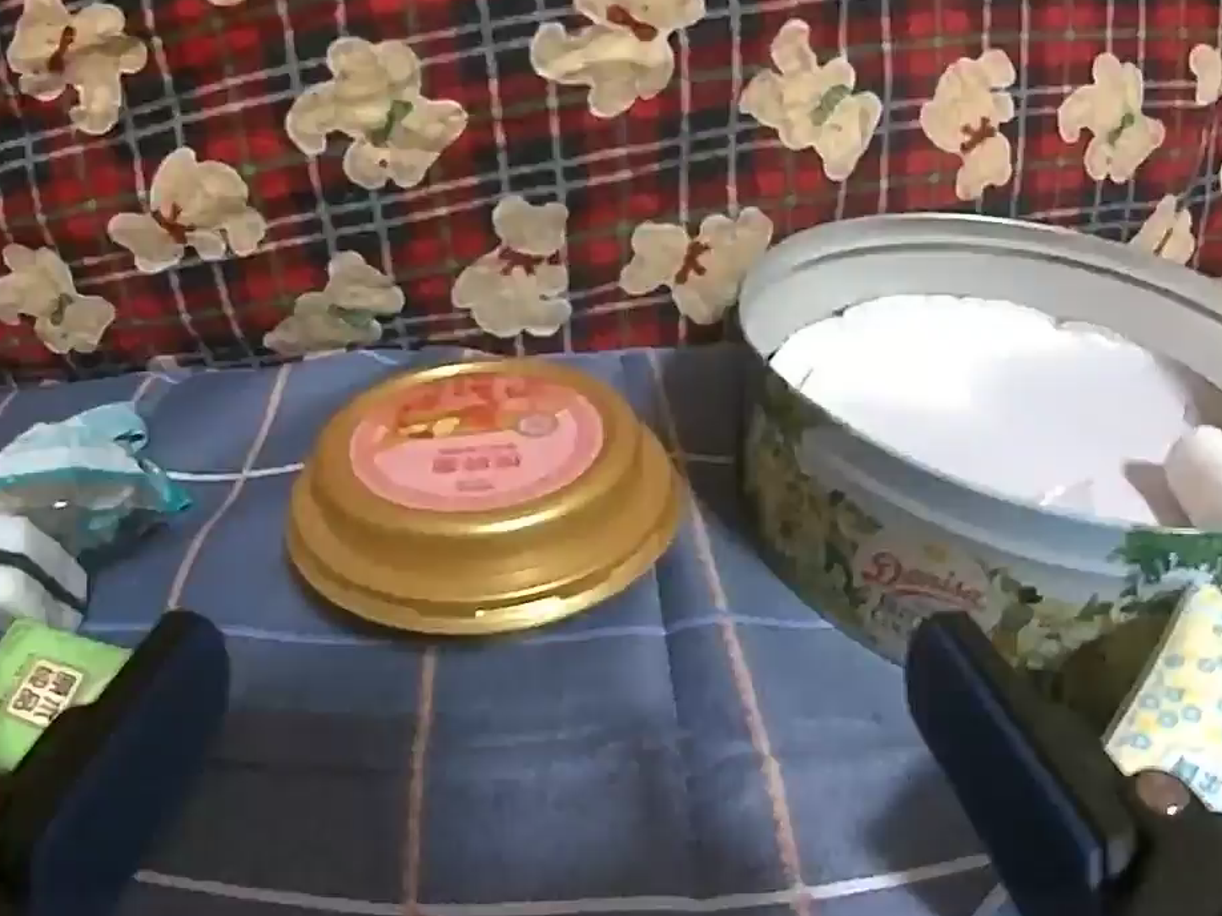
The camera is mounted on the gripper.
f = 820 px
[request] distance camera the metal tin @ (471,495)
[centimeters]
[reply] roughly 21.7 cm
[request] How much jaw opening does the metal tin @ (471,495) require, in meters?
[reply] roughly 0.118 m
